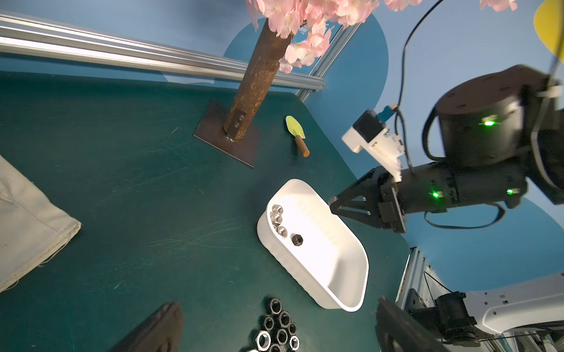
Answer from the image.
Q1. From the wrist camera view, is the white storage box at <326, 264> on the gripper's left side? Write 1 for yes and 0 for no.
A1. 0

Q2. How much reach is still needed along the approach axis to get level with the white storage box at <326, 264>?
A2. 251 mm

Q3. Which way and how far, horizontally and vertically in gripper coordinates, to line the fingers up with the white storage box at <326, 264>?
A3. right: 103 mm and down: 244 mm

